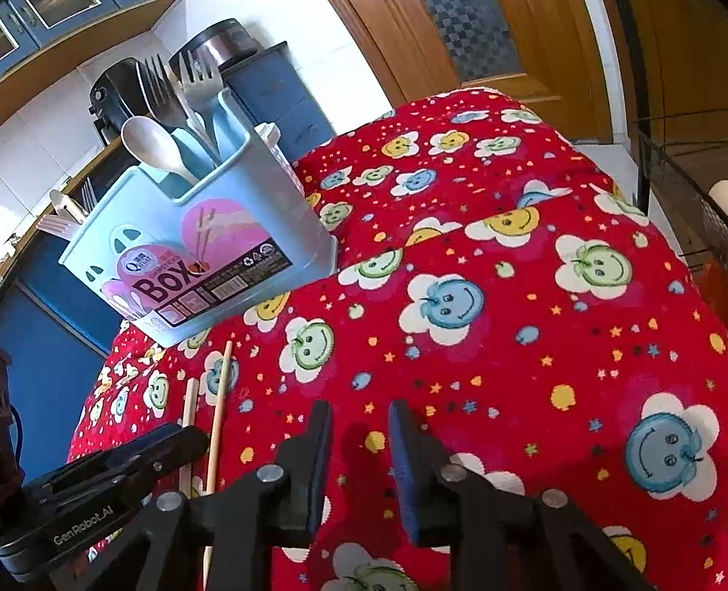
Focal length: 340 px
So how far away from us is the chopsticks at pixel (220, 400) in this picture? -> 7.1in
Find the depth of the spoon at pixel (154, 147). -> 7.4in
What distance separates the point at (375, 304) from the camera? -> 6.6in
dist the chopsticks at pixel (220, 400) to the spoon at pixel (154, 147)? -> 7.1in
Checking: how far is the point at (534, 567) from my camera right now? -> 1.9in
